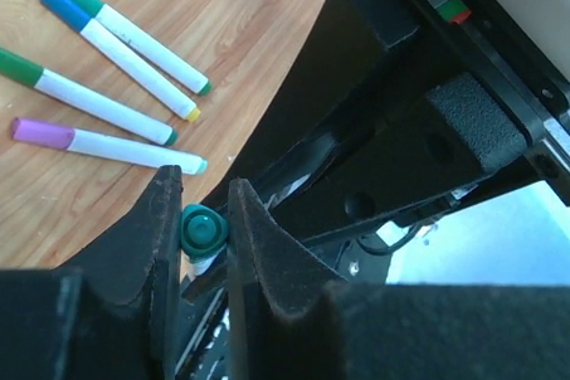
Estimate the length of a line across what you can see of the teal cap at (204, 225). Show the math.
Real size ≈ 1.2 cm
Edge pixels: (204, 205), (204, 258)
Size in the image = 258 - 205 = 53 px
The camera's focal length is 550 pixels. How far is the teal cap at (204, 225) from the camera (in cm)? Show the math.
Depth = focal length · real size / size in the image = 550 · 1.2 / 53 = 12.5 cm
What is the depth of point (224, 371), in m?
0.311
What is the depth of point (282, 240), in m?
0.096
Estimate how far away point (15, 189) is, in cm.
27.1
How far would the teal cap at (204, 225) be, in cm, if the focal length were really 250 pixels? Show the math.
Depth = focal length · real size / size in the image = 250 · 1.2 / 53 = 5.7 cm
